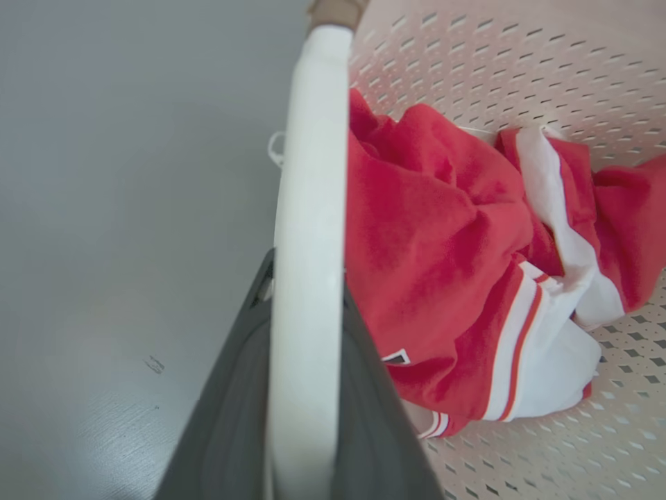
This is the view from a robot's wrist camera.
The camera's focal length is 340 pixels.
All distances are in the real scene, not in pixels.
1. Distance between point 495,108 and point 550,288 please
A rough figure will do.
Around 109 millimeters, point to point.
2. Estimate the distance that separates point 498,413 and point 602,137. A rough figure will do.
I'd say 184 millimeters.
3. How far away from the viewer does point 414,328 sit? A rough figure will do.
128 millimeters.
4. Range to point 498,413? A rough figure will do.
190 millimeters or so.
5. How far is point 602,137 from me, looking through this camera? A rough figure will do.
Looks like 230 millimeters.
